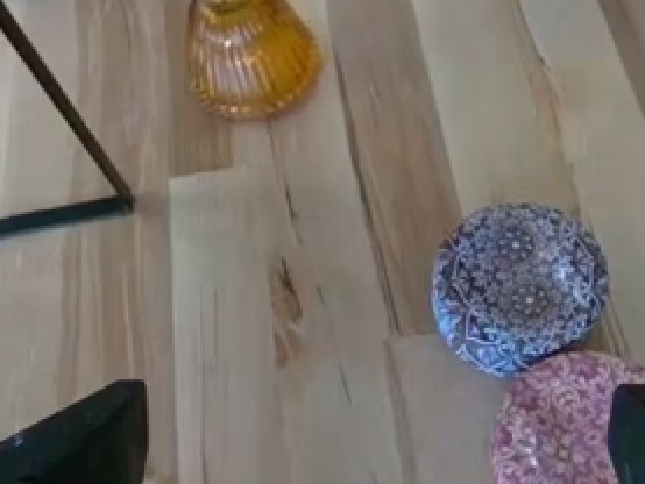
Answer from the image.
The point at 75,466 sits 0.080 meters from the camera.
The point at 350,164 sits 0.356 meters from the camera.
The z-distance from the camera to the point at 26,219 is 0.369 meters.
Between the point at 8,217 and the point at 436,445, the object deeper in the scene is the point at 8,217.
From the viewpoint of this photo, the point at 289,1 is 0.414 meters away.
